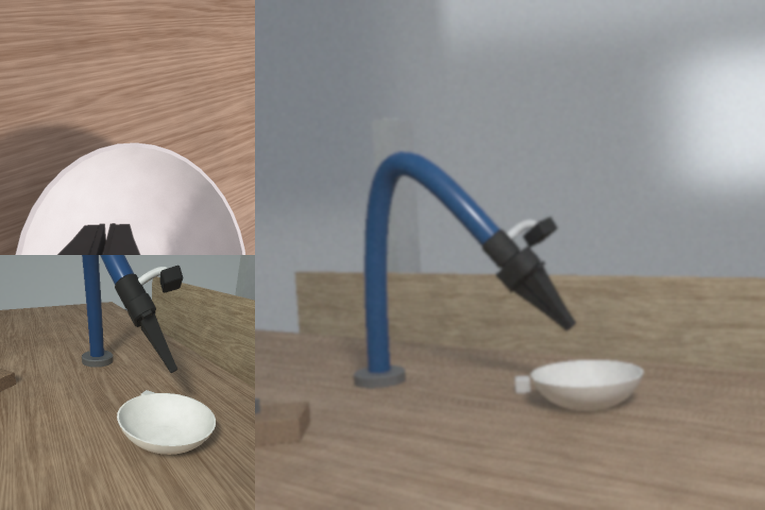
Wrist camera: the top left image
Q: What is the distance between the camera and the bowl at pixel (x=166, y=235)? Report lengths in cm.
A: 25.6
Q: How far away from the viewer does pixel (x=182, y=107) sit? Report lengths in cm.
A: 31.4
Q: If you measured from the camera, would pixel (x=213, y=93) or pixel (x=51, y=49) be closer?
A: pixel (x=51, y=49)
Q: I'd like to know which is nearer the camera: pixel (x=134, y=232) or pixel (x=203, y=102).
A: pixel (x=134, y=232)
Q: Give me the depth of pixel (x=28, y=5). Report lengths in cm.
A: 28.2
